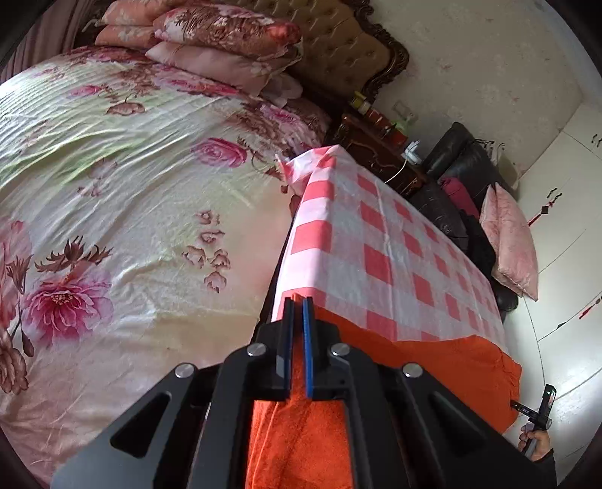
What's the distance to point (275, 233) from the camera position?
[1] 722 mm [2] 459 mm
2
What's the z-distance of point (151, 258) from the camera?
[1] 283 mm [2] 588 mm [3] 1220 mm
1
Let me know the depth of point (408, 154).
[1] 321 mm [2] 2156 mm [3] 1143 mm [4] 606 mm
3
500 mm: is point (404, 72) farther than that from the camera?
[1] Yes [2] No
1
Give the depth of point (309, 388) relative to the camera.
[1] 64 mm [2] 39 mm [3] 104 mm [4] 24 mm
1
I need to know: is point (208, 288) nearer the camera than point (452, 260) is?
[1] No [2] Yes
2
